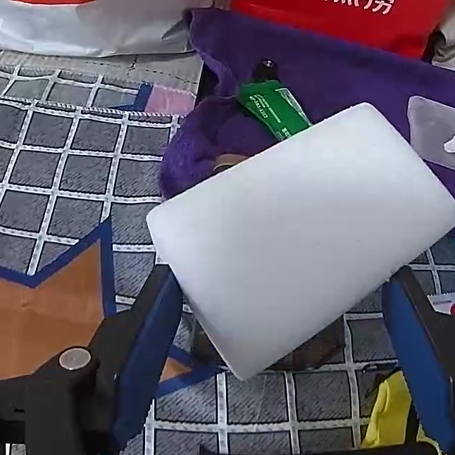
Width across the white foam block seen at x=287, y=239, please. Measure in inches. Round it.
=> 2 inches
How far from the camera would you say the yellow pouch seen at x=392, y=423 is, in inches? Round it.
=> It's roughly 9 inches from the lens.
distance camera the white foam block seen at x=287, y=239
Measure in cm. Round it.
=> That's 11 centimetres.
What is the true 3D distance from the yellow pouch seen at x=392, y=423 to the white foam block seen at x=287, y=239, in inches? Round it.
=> The distance is about 7 inches.
